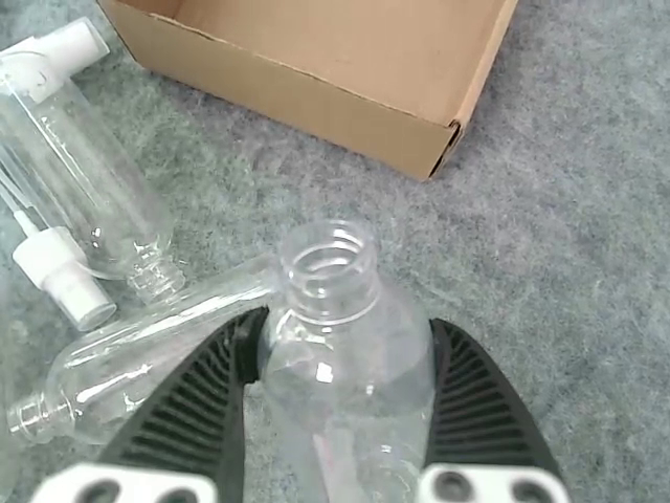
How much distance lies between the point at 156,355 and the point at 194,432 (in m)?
0.12

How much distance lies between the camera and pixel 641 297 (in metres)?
0.21

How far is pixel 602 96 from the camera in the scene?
0.23 meters

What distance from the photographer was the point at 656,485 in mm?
197

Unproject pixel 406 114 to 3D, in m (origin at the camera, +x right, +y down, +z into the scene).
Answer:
(0.029, -0.050, 0.179)

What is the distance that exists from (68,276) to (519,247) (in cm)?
19.7

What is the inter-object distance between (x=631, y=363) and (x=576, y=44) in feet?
0.51

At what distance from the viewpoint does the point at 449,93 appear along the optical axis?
0.23 m

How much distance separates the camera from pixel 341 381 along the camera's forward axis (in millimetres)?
113

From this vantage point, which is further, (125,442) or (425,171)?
(425,171)

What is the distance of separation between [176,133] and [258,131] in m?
0.04

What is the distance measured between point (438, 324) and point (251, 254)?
0.12 m

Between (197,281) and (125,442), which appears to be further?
(197,281)

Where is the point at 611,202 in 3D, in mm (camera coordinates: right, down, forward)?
(130, -21, 220)

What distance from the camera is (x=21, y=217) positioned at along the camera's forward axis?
21.9 centimetres

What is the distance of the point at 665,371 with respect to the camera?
0.674 feet

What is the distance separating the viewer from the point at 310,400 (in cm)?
11.6

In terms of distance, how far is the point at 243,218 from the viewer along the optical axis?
0.726ft

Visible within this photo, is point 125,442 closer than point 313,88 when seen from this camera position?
Yes

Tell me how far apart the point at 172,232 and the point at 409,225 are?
4.35 inches

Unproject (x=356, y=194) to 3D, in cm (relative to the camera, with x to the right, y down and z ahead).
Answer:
(1.2, -2.6, 22.3)
